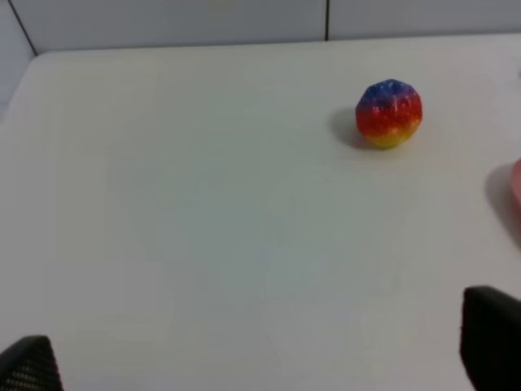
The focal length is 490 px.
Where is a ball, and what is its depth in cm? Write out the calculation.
Position in the image: (390, 112)
Edges: (371, 143), (406, 84)
Size in the image = sqrt((406 - 371)**2 + (143 - 84)**2) = 69 px
Real size ~ 7.4 cm
Distance = focal length * real size / size in the image = 490 * 7.4 / 69 = 52.6 cm
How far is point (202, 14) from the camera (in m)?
0.69
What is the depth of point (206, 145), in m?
0.58
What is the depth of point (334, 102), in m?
0.63
